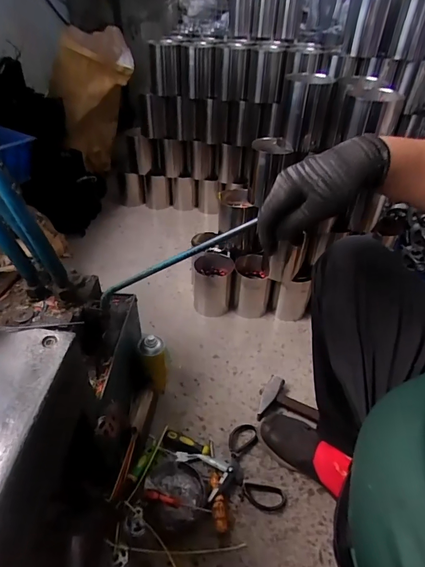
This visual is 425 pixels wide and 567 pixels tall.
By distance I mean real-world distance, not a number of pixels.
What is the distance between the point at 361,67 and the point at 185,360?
3.502 feet

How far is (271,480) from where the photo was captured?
794 mm

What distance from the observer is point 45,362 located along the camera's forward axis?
47.8 centimetres

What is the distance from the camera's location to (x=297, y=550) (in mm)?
698

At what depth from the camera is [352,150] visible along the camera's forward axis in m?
0.412

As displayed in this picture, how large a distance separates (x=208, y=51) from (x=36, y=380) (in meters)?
1.205

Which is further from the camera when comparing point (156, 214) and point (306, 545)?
point (156, 214)

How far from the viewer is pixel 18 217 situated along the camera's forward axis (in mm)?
565

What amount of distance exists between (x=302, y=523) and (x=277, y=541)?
6.1 centimetres

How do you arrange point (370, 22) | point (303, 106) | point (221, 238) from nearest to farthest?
1. point (221, 238)
2. point (303, 106)
3. point (370, 22)

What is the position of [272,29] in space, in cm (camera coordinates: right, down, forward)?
(22.2, -93.4, 137.3)

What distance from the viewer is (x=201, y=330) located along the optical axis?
1140 millimetres

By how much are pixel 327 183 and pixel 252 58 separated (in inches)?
41.63

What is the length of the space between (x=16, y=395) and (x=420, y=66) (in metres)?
1.433

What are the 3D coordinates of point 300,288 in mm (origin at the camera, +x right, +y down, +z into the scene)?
(256, 13, 1088)

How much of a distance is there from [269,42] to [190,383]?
1244 millimetres

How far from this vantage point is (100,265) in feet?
4.317

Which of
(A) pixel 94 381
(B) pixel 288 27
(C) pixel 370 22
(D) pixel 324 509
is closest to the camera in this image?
(A) pixel 94 381

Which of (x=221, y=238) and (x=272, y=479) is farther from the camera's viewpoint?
(x=272, y=479)

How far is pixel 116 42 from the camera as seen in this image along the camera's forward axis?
5.669ft

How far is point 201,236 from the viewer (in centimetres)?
124.3

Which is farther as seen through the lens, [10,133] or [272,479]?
[10,133]

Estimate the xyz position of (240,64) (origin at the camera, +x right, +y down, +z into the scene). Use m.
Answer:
(0.095, -0.738, 1.259)
